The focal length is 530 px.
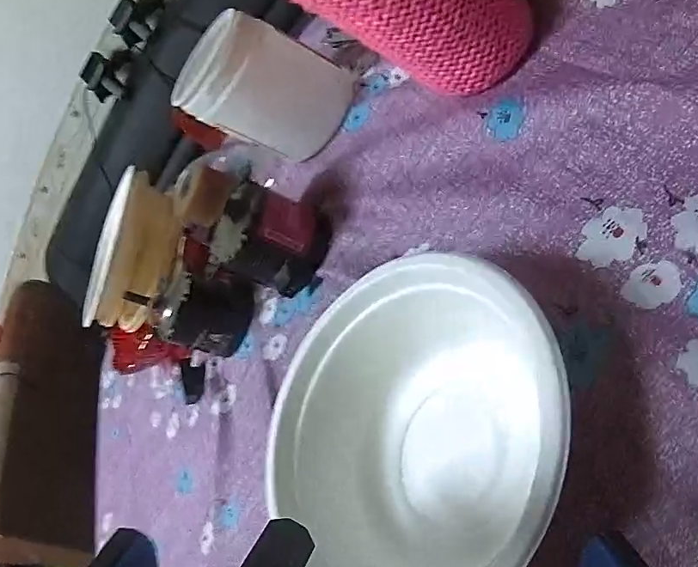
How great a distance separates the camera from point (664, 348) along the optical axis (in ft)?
0.462

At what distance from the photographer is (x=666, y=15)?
0.174m

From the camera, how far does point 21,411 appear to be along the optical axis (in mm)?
1320

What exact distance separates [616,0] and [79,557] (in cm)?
157.4

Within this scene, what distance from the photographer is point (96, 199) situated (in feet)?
4.586

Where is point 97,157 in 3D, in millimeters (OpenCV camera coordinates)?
(-714, -387, 1377)

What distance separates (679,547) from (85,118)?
5.661 ft

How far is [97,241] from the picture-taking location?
4.775 ft

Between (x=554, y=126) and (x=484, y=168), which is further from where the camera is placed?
(x=484, y=168)

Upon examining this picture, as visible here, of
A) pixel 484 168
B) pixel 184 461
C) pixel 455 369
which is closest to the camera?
pixel 455 369

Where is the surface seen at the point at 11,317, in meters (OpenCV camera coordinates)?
(-1.164, 0.065, 1.564)

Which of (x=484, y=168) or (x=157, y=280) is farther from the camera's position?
(x=157, y=280)

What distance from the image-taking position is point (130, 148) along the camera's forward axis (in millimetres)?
1320

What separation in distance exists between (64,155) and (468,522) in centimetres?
172.0

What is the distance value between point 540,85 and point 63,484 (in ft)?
4.977

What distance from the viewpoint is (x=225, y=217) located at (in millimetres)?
323

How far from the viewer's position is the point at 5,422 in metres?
1.264

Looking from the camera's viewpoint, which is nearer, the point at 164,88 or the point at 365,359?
the point at 365,359

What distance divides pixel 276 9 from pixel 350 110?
3.432 feet

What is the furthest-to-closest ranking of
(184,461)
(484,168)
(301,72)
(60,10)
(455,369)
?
(60,10)
(184,461)
(301,72)
(484,168)
(455,369)

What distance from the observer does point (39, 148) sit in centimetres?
146.1

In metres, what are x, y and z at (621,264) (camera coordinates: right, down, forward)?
(0.092, -0.010, 0.164)

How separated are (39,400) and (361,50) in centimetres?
147.3
